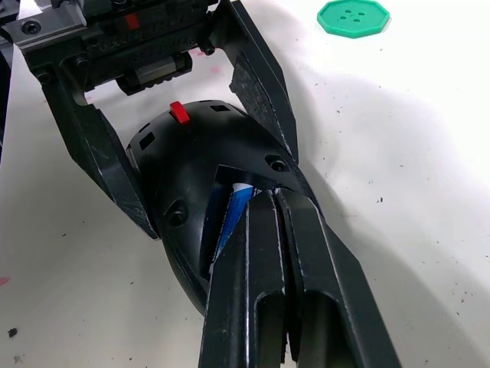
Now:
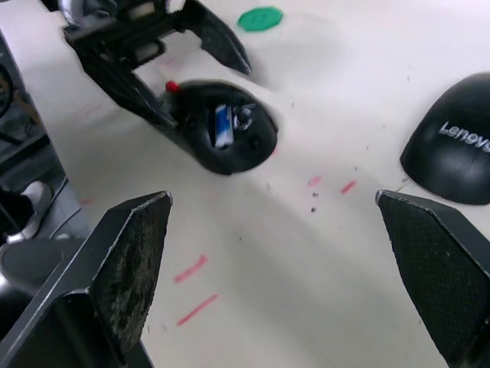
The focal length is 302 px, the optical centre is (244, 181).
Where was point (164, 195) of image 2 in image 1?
on the gripper
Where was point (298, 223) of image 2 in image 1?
out of view
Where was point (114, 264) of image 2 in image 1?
on the gripper
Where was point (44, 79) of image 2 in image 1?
hidden
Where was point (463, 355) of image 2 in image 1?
on the gripper
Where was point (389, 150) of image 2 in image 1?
out of view
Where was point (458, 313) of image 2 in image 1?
on the gripper
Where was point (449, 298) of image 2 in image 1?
on the gripper
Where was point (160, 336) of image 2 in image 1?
out of view
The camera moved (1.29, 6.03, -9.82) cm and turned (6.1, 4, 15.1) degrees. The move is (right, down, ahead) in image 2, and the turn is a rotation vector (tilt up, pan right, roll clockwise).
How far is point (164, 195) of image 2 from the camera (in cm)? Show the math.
Same point in image 1: it moves with the camera, so can't triangulate
Estimated depth ~ 9.8 cm
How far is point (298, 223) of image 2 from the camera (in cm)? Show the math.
Same point in image 1: out of view, so can't triangulate
Estimated depth ~ 16.4 cm
